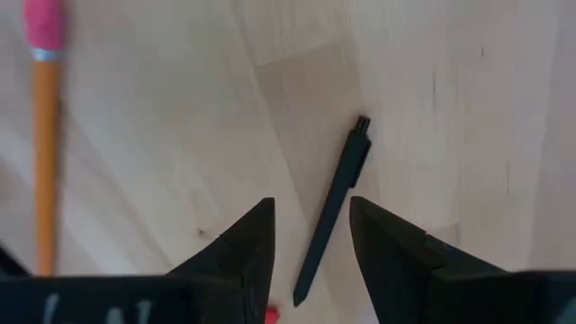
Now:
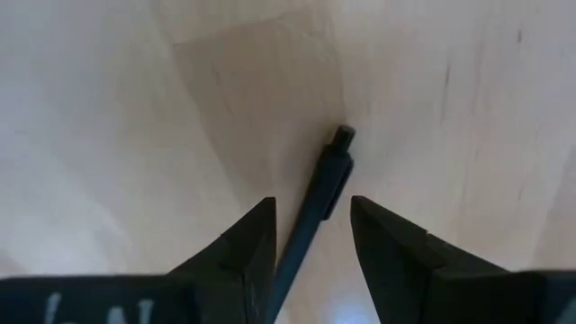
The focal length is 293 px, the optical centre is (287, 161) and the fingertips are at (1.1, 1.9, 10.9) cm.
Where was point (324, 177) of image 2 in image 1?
[349, 153]
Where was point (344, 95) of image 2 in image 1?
[362, 95]
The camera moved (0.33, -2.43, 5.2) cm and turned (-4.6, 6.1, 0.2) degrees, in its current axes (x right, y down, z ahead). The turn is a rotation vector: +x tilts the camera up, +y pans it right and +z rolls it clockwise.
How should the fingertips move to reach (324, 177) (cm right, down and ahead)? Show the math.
Same point in image 1: (349, 153)
Lens distortion: small
Without the rotation = (349, 153) rotated by (4.6, -6.1, -0.2) degrees = (317, 130)
Parallax in y = 130 - 177 = -47 px
Pixels from centre = 130 - 161 = -31 px
Depth = (focal length * move down - pixels from centre * move ahead) / parallax = (293 * (-2.43) - (-31) * 5.2) / (-47) = (-711.99 - (-161.2)) / (-47) = -550.79 / (-47) = 11.7 cm
Right of the camera = (x - centre x) * depth / focal length = (324 - 287) * 11.7 / 293 = 1.5 cm
Down from the camera = (y - centre y) * depth / focal length = (177 - 161) * 11.7 / 293 = 0.6 cm
From the fingertips = (right, down, depth) - fingertips = (1.5, 0.6, 11.7) - (1.1, 1.9, 10.9) = (0.4, -1.3, 0.8) cm
Between the fingers? maybe
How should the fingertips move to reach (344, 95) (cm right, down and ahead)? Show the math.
Same point in image 1: (362, 95)
Lens distortion: small
Without the rotation = (362, 95) rotated by (4.6, -6.1, -0.2) degrees = (330, 71)
Parallax in y = 71 - 95 = -24 px
Pixels from centre = 71 - 161 = -90 px
Depth = (focal length * move down - pixels from centre * move ahead) / parallax = (293 * (-2.43) - (-90) * 5.2) / (-24) = (-711.99 - (-468)) / (-24) = -243.99 / (-24) = 10.2 cm
Right of the camera = (x - centre x) * depth / focal length = (344 - 287) * 10.2 / 293 = 2.0 cm
Down from the camera = (y - centre y) * depth / focal length = (95 - 161) * 10.2 / 293 = -2.3 cm
From the fingertips = (right, down, depth) - fingertips = (2.0, -2.3, 10.2) - (1.1, 1.9, 10.9) = (0.9, -4.2, -0.7) cm
Between the fingers? no
